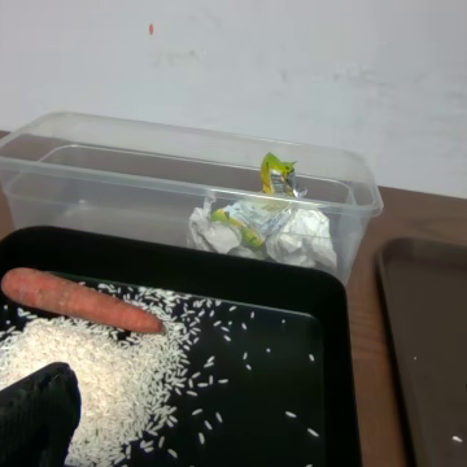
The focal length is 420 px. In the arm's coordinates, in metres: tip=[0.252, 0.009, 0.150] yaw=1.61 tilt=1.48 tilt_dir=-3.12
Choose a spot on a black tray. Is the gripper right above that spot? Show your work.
Black tray: at (270, 287)
Where the gripper would land: below the image
Offset right in the image ≈ 0.021 m
Offset up in the image ≈ 0.215 m
Image right, in the arm's axes = (cos(yaw), sin(yaw)) = (cos(1.61), sin(1.61)) = (-0.039, 0.999)
Image up, in the arm's axes = (-sin(yaw), cos(yaw)) = (-0.999, -0.039)
Move = offset right × image right + offset up × image up = 0.021 × (-0.039, 0.999) + 0.215 × (-0.999, -0.039) = (-0.216, 0.013) m
New position = tip + move = (0.252, 0.009) + (-0.216, 0.013) = (0.036, 0.022) m
Length of the move = √((-0.216)² + 0.013²) = 0.216 m
Lined up (within 0.02 m)? 0.216 ≥ 0.02, so no
